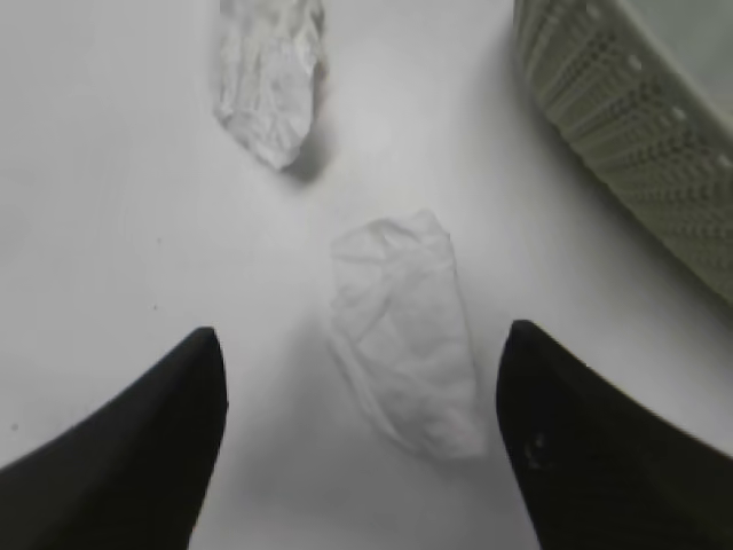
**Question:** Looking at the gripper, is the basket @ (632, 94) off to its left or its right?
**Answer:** Right.

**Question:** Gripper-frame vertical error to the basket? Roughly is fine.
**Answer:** 56 mm up.

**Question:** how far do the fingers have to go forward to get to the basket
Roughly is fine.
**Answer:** About 9 mm.

